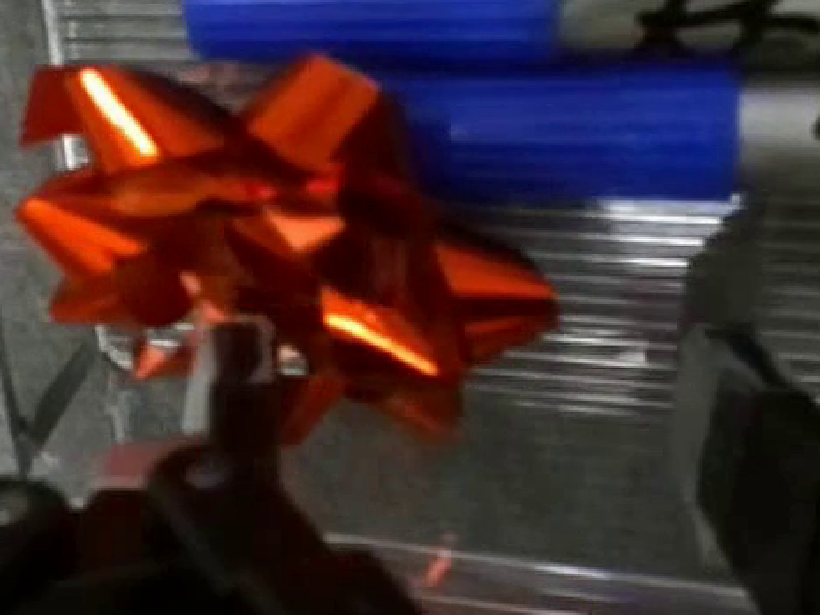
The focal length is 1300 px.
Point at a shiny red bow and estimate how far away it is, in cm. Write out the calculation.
Location: (225, 214)
Opposite edges: (280, 74), (294, 440)
Apparent size = sqrt((294 - 280)^2 + (440 - 74)^2) = 366 px
Real size ≈ 4.3 cm
Distance = focal length * real size / apparent size = 1300 * 4.3 / 366 = 15.3 cm
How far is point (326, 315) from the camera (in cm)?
14.2
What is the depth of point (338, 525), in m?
0.198
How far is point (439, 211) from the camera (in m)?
0.157
